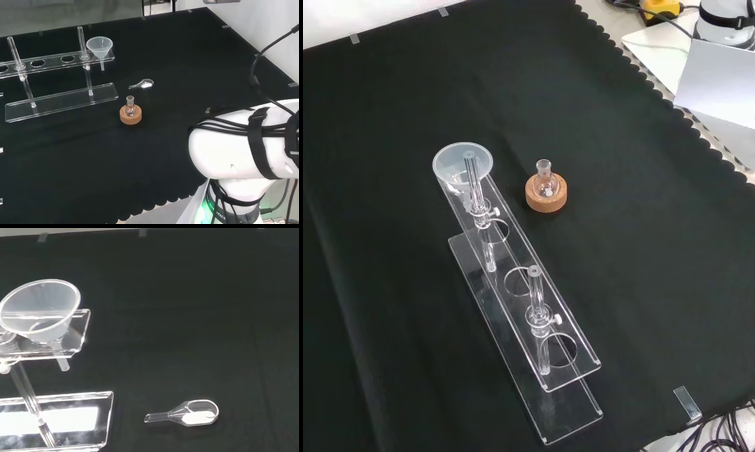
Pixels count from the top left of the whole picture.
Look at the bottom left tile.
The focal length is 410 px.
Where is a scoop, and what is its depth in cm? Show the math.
Position in the image: (186, 414)
Endpoints: (145, 417), (219, 410)
Apparent size = √((219 - 145)² + (417 - 410)²) = 74 px
Actual size ≈ 10.7 cm
Distance from the camera = focal length × actual size / apparent size = 410 × 10.7 / 74 = 59.3 cm
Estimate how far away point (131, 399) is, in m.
0.627
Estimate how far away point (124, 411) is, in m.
0.611
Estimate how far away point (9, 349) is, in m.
0.467
